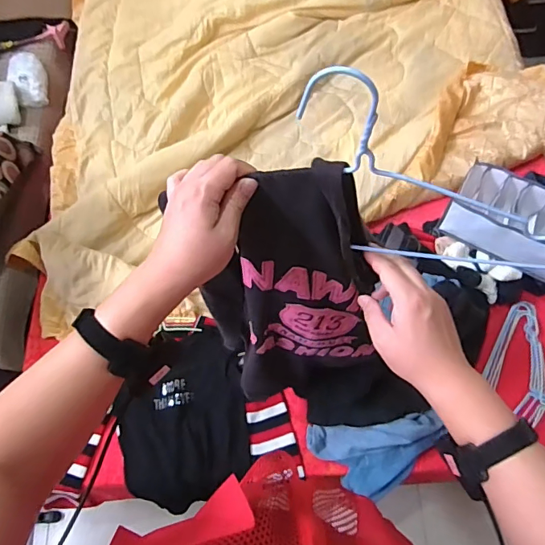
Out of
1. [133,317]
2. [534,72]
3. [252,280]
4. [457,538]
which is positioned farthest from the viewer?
[534,72]

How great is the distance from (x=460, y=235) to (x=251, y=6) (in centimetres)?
116.9

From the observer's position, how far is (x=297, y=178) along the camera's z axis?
0.421 m

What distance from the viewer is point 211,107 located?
5.264 ft

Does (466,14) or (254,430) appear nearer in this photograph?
(254,430)

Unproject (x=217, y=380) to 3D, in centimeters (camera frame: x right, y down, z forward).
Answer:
(-13.9, 27.4, 113.6)

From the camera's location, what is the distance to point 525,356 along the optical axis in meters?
1.139

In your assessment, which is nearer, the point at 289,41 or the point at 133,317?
the point at 133,317

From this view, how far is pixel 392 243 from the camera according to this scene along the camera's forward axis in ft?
3.774

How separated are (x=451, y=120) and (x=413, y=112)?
140mm

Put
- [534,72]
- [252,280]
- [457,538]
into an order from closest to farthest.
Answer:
[252,280] → [457,538] → [534,72]

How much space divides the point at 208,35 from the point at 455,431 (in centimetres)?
169.3

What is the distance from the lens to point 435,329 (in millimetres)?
448

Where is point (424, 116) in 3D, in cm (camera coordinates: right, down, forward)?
(47.6, -48.5, 150.2)

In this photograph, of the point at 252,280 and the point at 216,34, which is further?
the point at 216,34

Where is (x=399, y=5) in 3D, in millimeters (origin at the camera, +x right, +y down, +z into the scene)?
(459, -953, 1761)

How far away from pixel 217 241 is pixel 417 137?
45.69 inches

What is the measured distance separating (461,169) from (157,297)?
1.179 meters

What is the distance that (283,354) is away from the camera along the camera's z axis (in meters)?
0.939

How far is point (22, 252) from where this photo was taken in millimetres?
1229

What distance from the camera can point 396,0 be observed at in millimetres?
1741

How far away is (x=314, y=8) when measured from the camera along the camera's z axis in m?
1.750

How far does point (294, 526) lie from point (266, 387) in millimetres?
541
